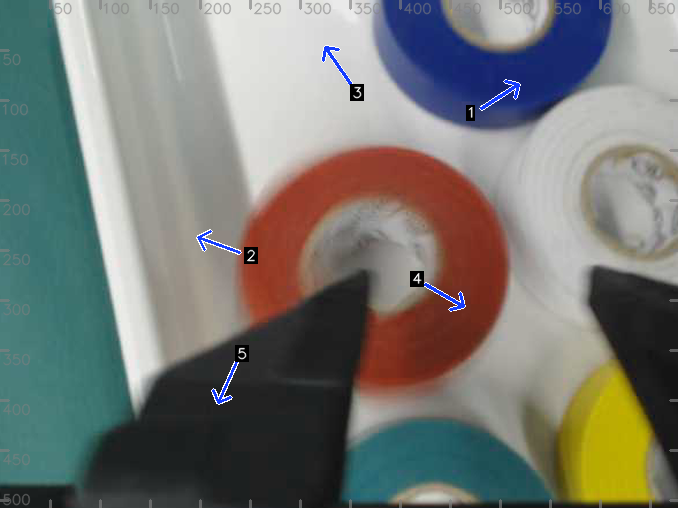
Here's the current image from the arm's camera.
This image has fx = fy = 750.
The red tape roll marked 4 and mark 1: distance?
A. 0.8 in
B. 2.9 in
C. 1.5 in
B. 2.9 in
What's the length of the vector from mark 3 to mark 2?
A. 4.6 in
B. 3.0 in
B. 3.0 in
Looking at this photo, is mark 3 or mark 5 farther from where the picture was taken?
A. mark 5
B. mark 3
B. mark 3
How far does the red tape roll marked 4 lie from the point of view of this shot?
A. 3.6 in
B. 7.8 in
B. 7.8 in
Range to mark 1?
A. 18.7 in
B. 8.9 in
B. 8.9 in
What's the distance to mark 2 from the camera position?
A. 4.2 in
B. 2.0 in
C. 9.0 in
C. 9.0 in
